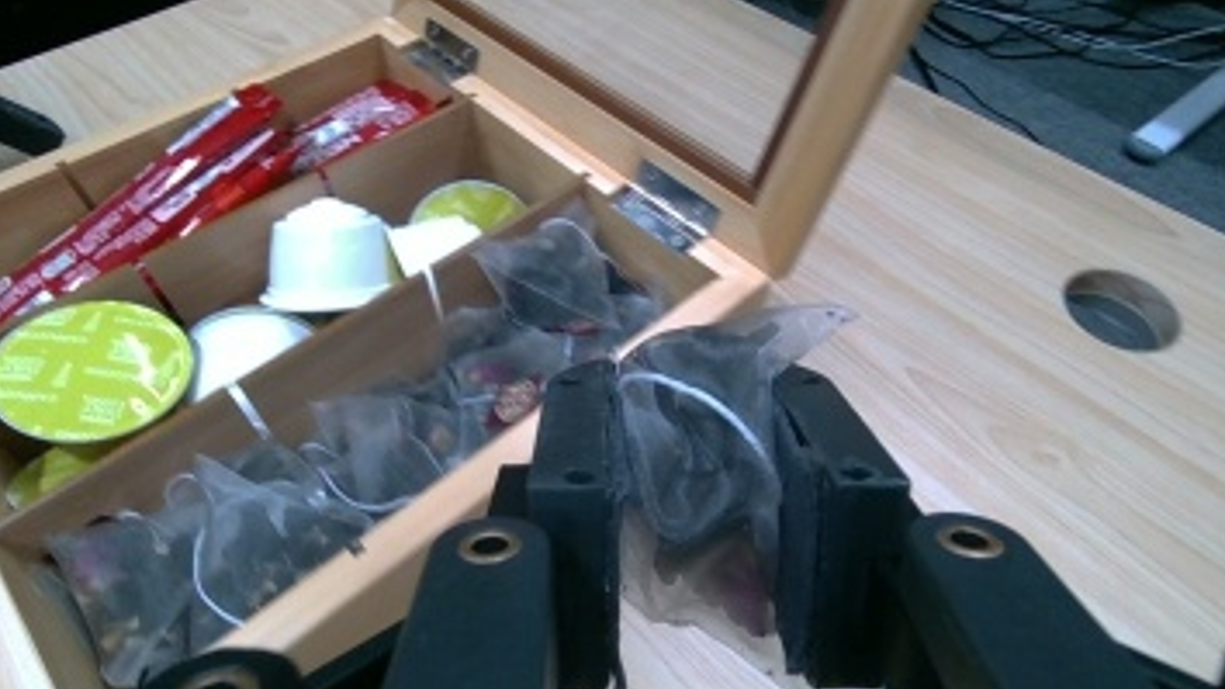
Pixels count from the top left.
Moving the cup horizontally to reach the lid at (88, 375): right or left?
left
Is the cup under 2 centimetres wide?
no
Considering only the image's vertical axis, to reach the cup, which way does the lid need to move?
up
